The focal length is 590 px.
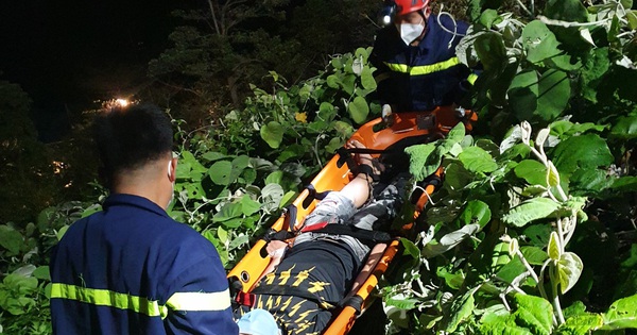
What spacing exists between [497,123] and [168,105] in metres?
5.59

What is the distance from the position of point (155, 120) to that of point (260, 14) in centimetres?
560

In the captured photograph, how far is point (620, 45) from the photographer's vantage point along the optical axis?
1.49 meters

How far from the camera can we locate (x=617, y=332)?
1.01 metres

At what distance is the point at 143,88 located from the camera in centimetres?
732

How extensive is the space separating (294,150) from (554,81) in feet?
7.08

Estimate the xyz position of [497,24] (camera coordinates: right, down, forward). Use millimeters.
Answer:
(533, -424, 1764)

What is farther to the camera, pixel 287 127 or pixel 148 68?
pixel 148 68

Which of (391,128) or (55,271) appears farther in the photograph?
(391,128)

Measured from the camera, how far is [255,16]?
6.84m

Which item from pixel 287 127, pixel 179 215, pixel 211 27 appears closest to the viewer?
pixel 179 215

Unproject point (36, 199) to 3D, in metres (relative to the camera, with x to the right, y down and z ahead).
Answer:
(-2.43, 0.27, 5.11)

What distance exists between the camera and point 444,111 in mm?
3059

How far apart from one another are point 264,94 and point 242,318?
10.7 feet

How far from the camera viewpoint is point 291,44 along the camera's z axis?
6.80 m

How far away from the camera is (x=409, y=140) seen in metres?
3.08

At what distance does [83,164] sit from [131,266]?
5.04 m

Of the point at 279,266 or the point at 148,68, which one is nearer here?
the point at 279,266

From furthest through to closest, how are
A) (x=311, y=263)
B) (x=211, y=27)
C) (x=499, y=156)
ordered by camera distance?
(x=211, y=27)
(x=311, y=263)
(x=499, y=156)

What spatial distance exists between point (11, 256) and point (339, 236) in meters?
2.09

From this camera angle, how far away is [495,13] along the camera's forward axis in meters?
1.74

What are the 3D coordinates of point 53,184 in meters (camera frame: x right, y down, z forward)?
(-2.43, 0.16, 5.43)

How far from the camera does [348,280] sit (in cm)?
221
